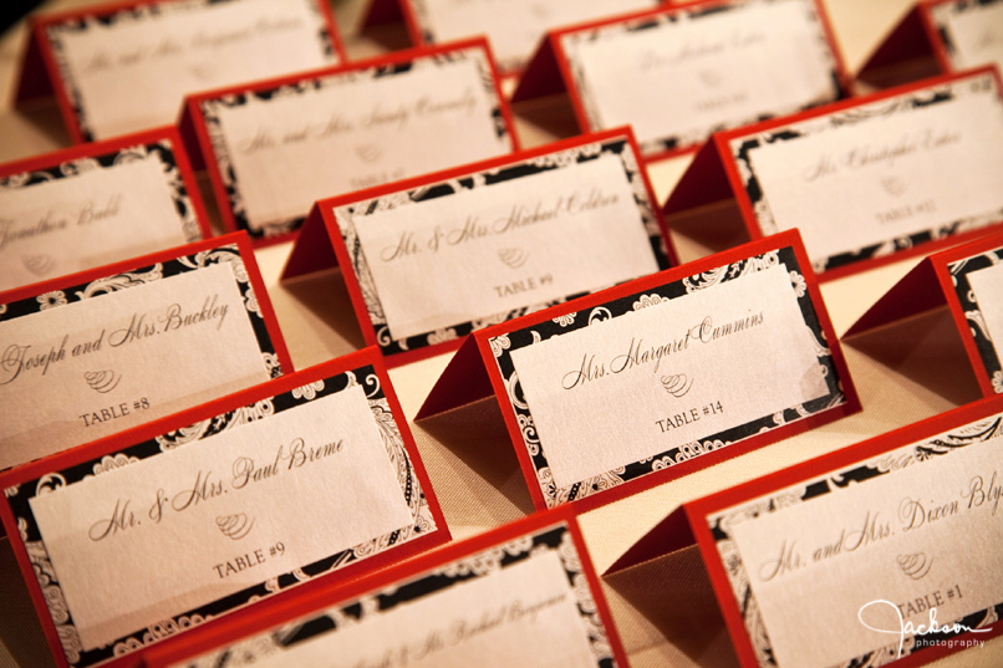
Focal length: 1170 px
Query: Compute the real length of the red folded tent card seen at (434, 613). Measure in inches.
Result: 3.6
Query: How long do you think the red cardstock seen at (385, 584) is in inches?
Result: 3.5
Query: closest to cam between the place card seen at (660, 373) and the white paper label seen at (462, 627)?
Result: white paper label
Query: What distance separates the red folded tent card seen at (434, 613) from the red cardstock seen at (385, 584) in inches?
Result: 0.5
